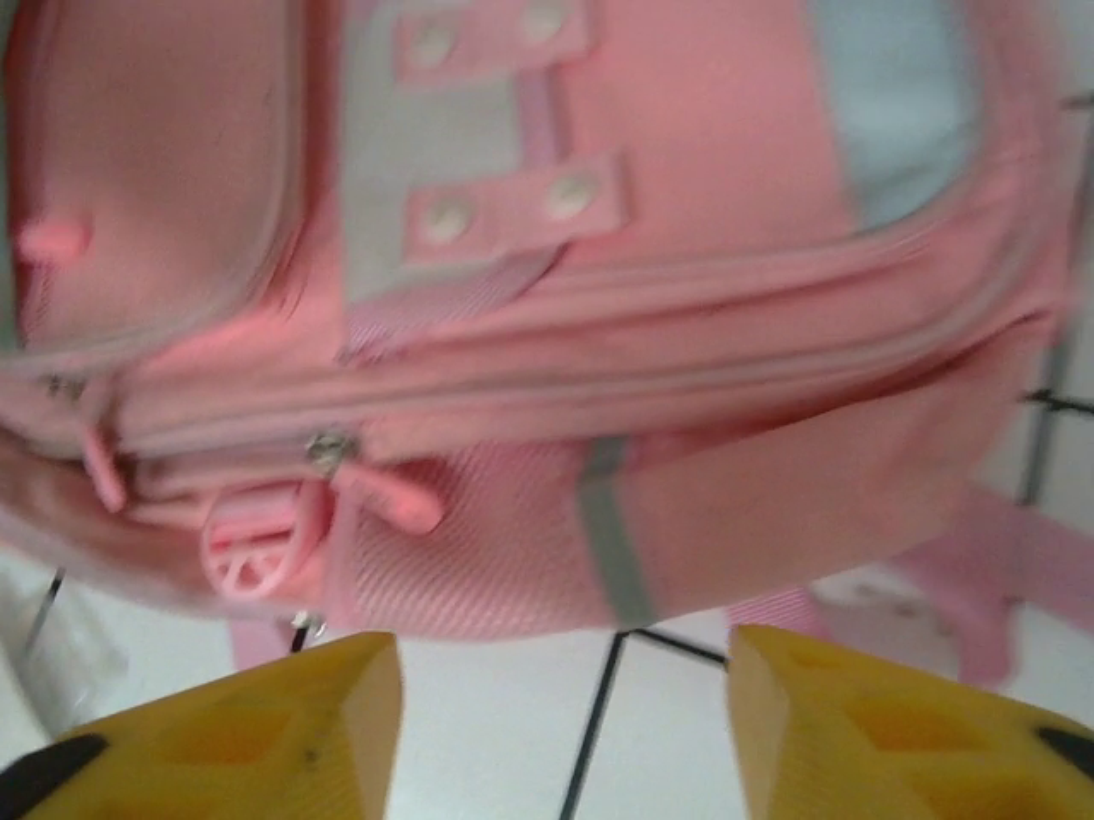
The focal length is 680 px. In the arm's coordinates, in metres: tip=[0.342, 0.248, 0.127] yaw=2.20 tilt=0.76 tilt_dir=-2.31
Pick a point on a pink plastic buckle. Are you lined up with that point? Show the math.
Pink plastic buckle: at (260, 537)
Spot straight below the gripper: (631, 634)
Error right in the image ≈ -0.096 m
Error up in the image ≈ 0.028 m
Image right, in the arm's axes = (cos(yaw), sin(yaw)) = (cos(2.20), sin(2.20)) = (-0.589, 0.808)
Image up, in the arm's axes = (-sin(yaw), cos(yaw)) = (-0.808, -0.589)
Move = error right × image right + error up × image up = -0.096 × (-0.589, 0.808) + 0.028 × (-0.808, -0.589) = (0.034, -0.094) m
Target = tip + move = (0.342, 0.248) + (0.034, -0.094) = (0.376, 0.154) m
Distance to move = √(0.034² + (-0.094)²) = 0.100 m
Lined up (within 0.02 m)? 0.100 ≥ 0.02, so no
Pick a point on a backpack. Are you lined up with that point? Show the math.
Backpack: at (472, 316)
Spot straight below the gripper: (631, 634)
Error right in the image ≈ -0.030 m
Error up in the image ≈ 0.078 m
Image right, in the arm's axes = (cos(yaw), sin(yaw)) = (cos(2.20), sin(2.20)) = (-0.589, 0.808)
Image up, in the arm's axes = (-sin(yaw), cos(yaw)) = (-0.808, -0.589)
Move = error right × image right + error up × image up = -0.030 × (-0.589, 0.808) + 0.078 × (-0.808, -0.589) = (-0.045, -0.070) m
Target = tip + move = (0.342, 0.248) + (-0.045, -0.070) = (0.297, 0.178) m
Distance to move = √((-0.045)² + (-0.070)²) = 0.083 m
Lined up (within 0.02 m)? 0.083 ≥ 0.02, so no
